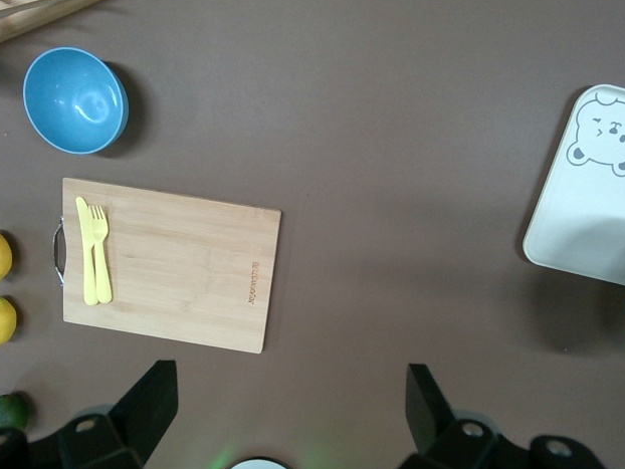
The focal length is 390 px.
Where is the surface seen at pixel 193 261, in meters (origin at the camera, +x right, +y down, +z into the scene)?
(-0.184, 0.042, 0.605)

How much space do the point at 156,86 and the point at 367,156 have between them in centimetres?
32.1

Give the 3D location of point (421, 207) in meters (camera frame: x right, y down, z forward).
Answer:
(0.165, -0.041, 0.586)

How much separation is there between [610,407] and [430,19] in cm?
68.3

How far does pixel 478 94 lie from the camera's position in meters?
0.549

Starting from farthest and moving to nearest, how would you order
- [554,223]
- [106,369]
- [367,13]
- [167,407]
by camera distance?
[106,369] → [554,223] → [367,13] → [167,407]

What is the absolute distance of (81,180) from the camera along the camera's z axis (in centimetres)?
58.6

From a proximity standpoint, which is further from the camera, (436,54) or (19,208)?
(19,208)

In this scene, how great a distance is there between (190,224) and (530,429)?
0.661 m

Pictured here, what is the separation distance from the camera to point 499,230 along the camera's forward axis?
0.589 m

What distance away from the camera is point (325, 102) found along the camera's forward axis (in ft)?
1.832

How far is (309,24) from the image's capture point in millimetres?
536

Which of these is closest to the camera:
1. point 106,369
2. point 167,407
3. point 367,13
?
point 167,407

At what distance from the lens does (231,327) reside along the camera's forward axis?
0.628 m

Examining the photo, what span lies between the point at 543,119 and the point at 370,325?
40.1cm

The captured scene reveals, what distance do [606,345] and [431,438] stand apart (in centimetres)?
68.0

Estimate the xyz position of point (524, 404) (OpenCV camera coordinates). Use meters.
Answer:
(0.357, 0.287, 0.645)

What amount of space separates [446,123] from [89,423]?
22.03 inches

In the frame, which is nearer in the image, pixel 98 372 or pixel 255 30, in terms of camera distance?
pixel 255 30

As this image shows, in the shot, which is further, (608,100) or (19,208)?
(19,208)

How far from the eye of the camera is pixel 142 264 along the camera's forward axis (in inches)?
24.01

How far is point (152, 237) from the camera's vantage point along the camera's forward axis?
0.599 metres

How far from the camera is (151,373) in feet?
0.455
